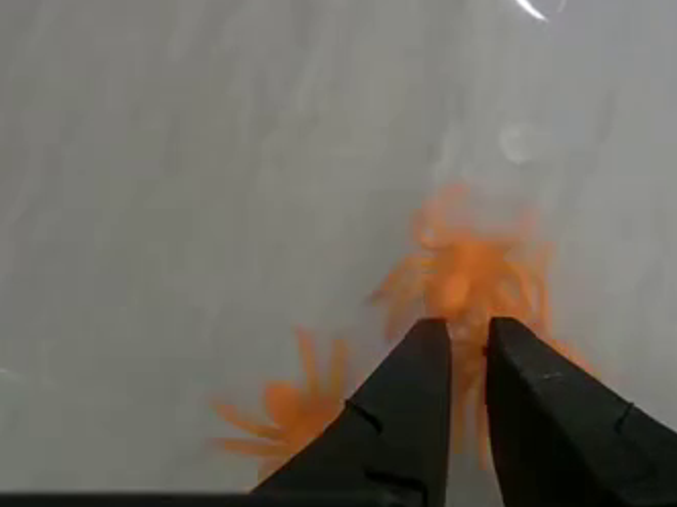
Say the depth of the spot at 624,119. [cm]
12.2 centimetres.

Depth reading at the orange trinket @ 467,270, in cm?
11.6 centimetres.

Camera distance of the spot at 669,41, in cm?
12.5 centimetres.

